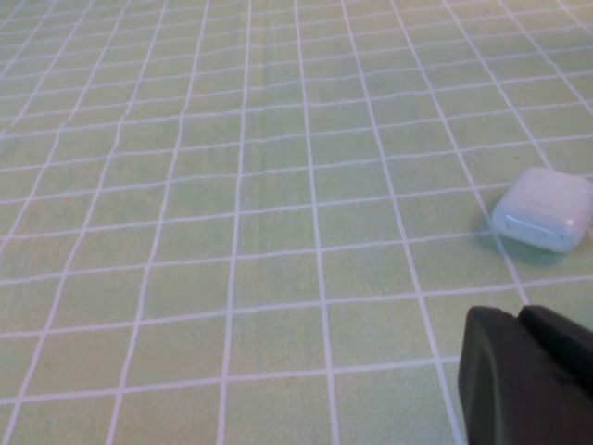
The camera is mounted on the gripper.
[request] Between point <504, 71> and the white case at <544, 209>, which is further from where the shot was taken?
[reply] Point <504, 71>.
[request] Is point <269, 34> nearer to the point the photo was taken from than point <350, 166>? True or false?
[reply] False.
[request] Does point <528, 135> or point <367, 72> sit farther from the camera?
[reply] Point <367, 72>.
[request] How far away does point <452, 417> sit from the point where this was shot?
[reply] About 23.1 cm.
